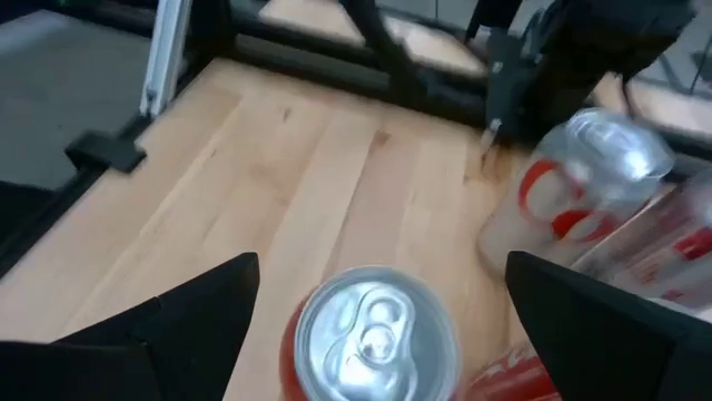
How far off is the spot at column 539, row 108 from whoever took this picture? -> 13.9 inches
What's farther from the viewpoint: the spot at column 213, row 116 or the spot at column 403, row 253? -> The spot at column 213, row 116
Is the spot at column 632, row 256 nearer to the point the photo was taken from than the spot at column 166, row 61? Return a boolean. -> True
Camera-to-spot at column 424, row 27 range? -> 19.5 inches
If I'm looking through this camera, how far away is the spot at column 392, row 156? -> 13.4 inches
